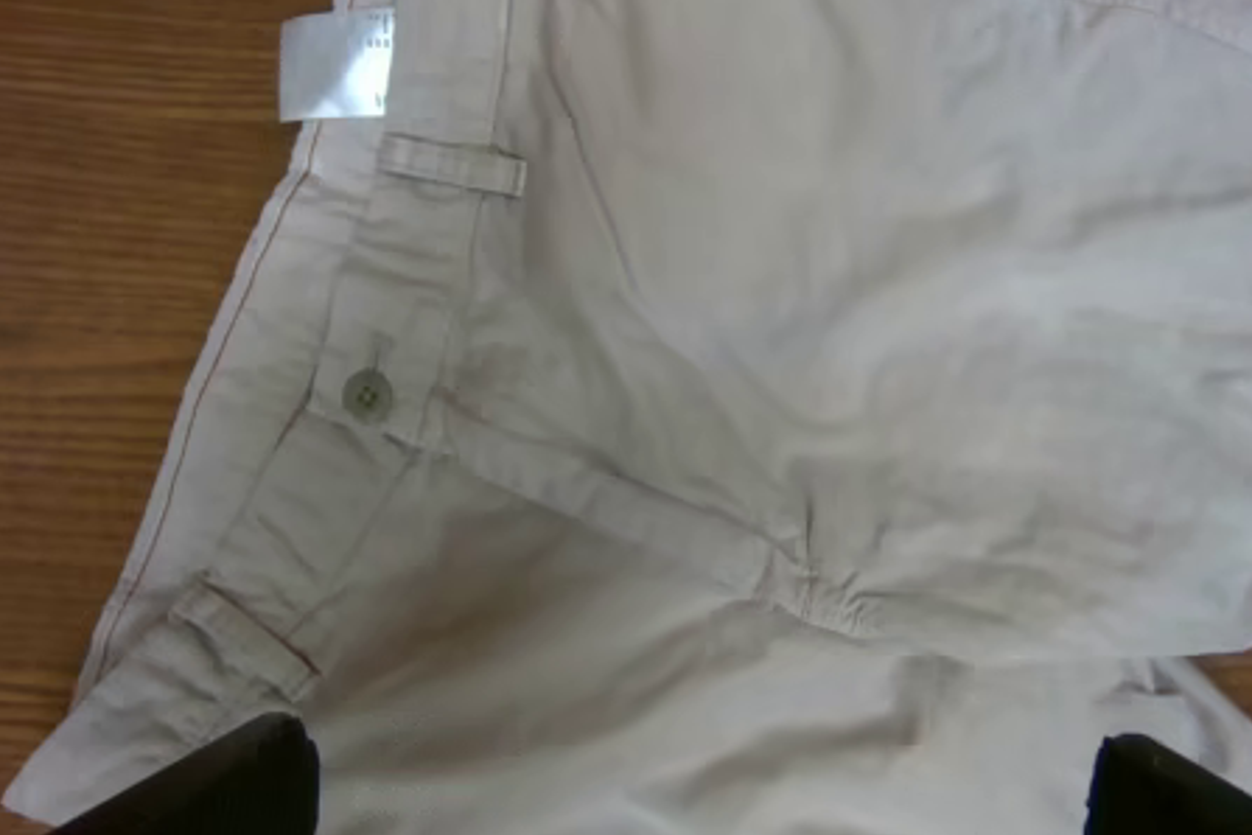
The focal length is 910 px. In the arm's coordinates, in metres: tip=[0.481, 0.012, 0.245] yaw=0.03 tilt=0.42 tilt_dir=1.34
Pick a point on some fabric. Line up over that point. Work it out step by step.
Fabric: pixel (908, 329)
Going straight down, the gripper lands at: (631, 497)
Gap right in the image ≈ 0.106 m
Gap up in the image ≈ 0.065 m
Image right, in the arm's axes = (cos(yaw), sin(yaw)) = (cos(0.03), sin(0.03)) = (1.000, 0.030)
Image up, in the arm's axes = (-sin(yaw), cos(yaw)) = (-0.030, 1.000)
Move = gap right * image right + gap up * image up = 0.106 * (1.000, 0.030) + 0.065 * (-0.030, 1.000) = (0.104, 0.068) m
Target = tip + move = (0.481, 0.012) + (0.104, 0.068) = (0.585, 0.080) m
Length of the move = sqrt(0.104^2 + 0.068^2) = 0.124 m
Lined up before the move (within 0.02 m)? 0.124 >= 0.02, so no
